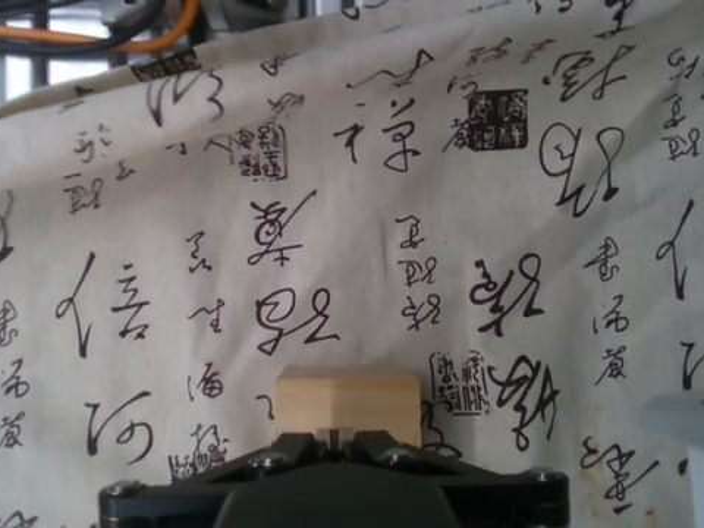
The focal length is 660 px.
is the spot at 63,480 closer than 6.6 inches to the camera
Format: JSON
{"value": false}
quick q: the spot at 431,357 under 32 inches from the cam? Format: JSON
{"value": true}
Guess how far the spot at 307,244 is from the lens. In inches, please. No need to be exact. Format: JSON
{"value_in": 13}
For the log: distance between the spot at 88,198 and the spot at 307,244 (inches)? No need to be exact. Format: JSON
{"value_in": 4}
